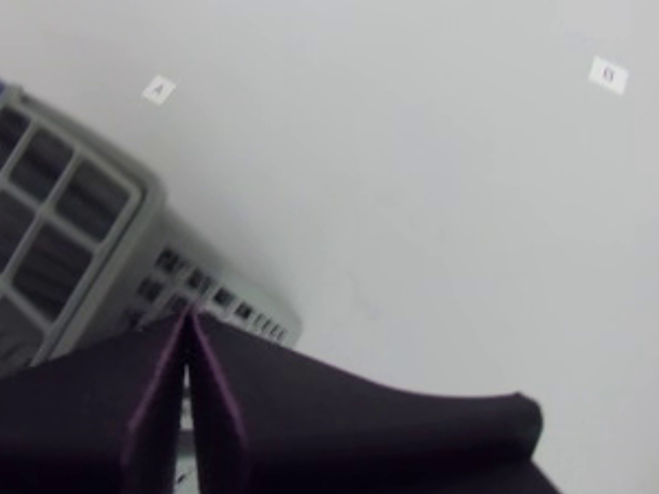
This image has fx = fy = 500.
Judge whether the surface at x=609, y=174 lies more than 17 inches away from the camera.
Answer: no
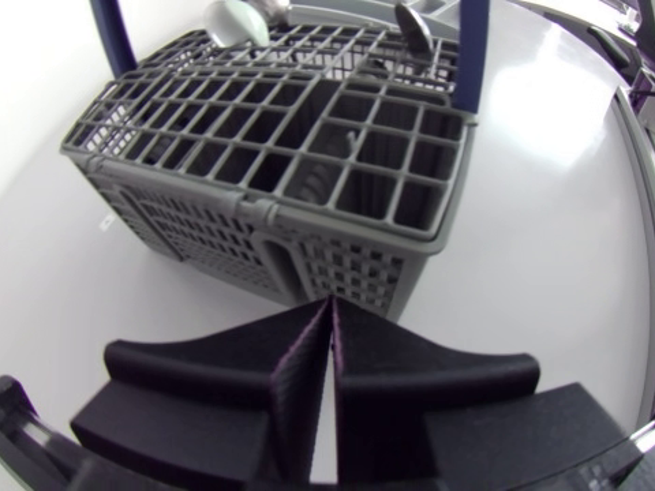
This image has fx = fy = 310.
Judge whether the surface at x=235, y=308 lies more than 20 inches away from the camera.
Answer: no
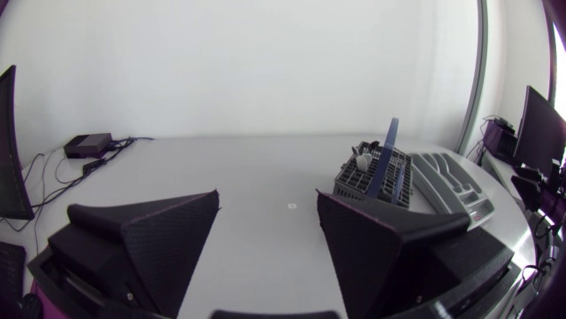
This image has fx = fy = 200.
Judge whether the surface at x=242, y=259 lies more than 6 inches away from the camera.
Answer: yes
